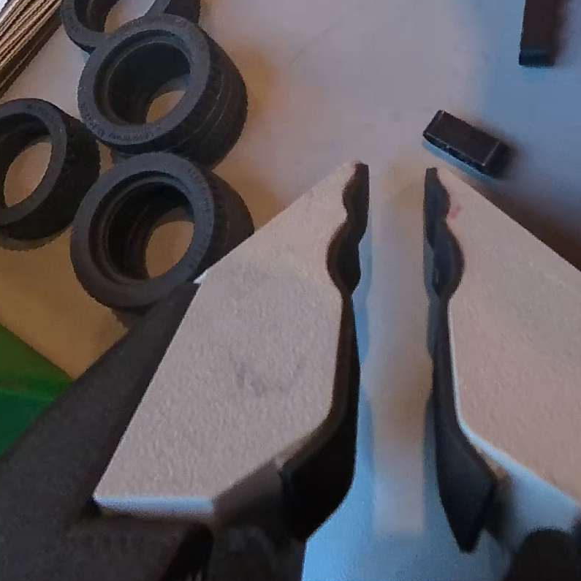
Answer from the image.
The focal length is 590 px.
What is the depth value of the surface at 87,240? I'd say 0.165 meters.
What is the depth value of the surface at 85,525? I'd say 0.070 meters.
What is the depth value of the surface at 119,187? I'd say 0.167 meters.
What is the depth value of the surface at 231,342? I'd say 0.088 meters.
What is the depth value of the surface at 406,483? I'd say 0.144 meters.
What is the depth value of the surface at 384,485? I'd say 0.146 meters.
